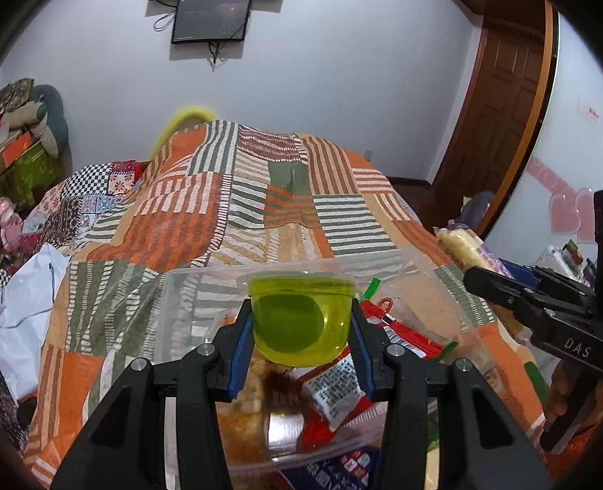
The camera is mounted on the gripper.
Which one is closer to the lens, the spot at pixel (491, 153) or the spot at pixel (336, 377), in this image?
The spot at pixel (336, 377) is nearer.
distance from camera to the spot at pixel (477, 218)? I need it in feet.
It's about 4.4 ft away.
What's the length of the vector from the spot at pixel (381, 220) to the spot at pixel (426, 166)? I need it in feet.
Estimated: 6.5 ft.
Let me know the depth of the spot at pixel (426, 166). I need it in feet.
Looks like 6.6 ft.
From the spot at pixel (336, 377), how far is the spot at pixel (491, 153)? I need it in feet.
That's roughly 6.9 ft.
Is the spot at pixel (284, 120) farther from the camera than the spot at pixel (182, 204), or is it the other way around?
The spot at pixel (284, 120).
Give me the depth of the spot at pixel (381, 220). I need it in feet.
It's about 1.6 ft away.
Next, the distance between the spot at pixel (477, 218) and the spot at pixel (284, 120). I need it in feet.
Approximately 4.9 ft.
